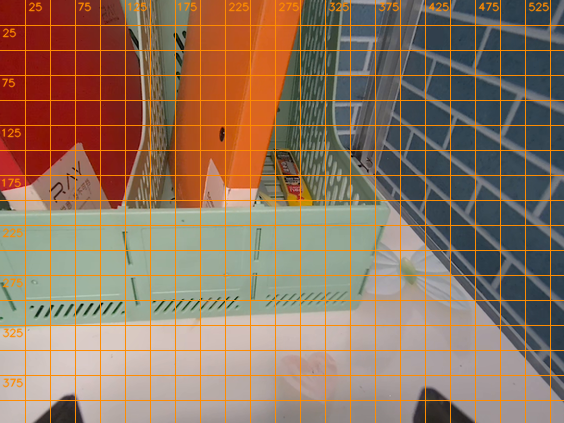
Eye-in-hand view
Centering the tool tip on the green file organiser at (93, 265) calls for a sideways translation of 9 cm to the left.
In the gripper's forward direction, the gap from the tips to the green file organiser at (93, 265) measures 11 cm.
